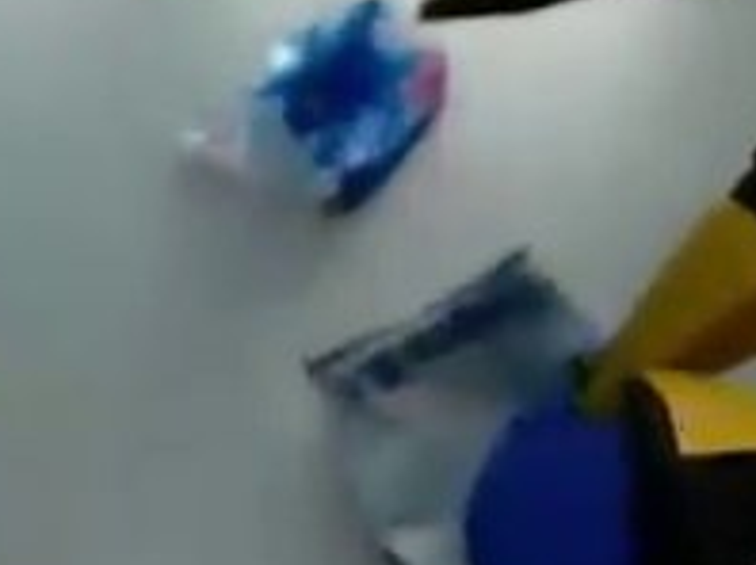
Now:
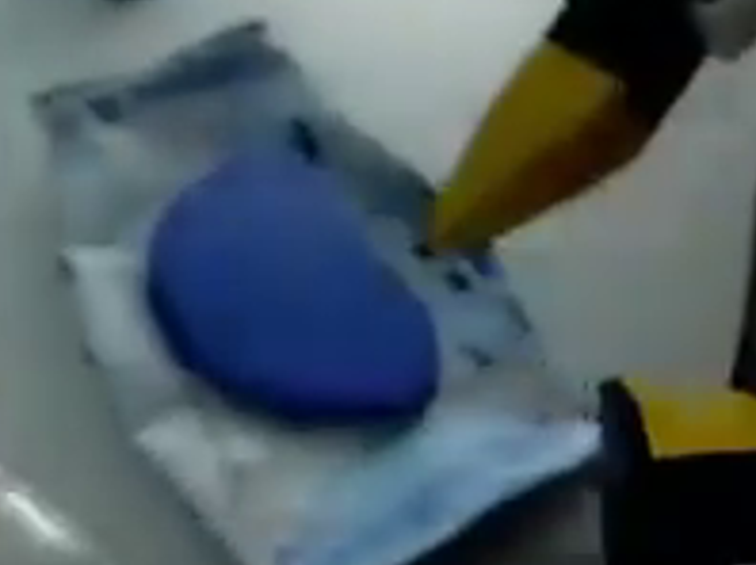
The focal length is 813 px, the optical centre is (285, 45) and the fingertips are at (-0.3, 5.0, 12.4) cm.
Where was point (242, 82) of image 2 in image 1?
[516, 323]
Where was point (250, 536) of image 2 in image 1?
out of view
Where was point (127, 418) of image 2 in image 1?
out of view
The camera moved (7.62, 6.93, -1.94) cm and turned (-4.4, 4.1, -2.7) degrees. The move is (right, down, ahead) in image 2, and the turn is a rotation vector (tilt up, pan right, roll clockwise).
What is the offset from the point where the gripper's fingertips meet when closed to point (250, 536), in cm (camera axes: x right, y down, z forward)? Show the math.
In image 1: out of view, so can't triangulate
Estimated depth: about 16.7 cm
Right of the camera: about -0.8 cm
Down from the camera: about 11.6 cm
Offset = (right, down, depth) - fingertips = (-0.8, 11.6, 16.7) - (-0.3, 5.0, 12.4) = (-0.5, 6.6, 4.3) cm
If I closed now, would that point be between the fingertips? no
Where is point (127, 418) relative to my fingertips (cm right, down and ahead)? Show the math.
In image 1: out of view, so can't triangulate
Estimated depth: about 19.5 cm
Right of the camera: about -4.2 cm
Down from the camera: about 9.8 cm
Offset = (right, down, depth) - fingertips = (-4.2, 9.8, 19.5) - (-0.3, 5.0, 12.4) = (-3.9, 4.8, 7.1) cm
If I closed now, would that point be between the fingertips? no
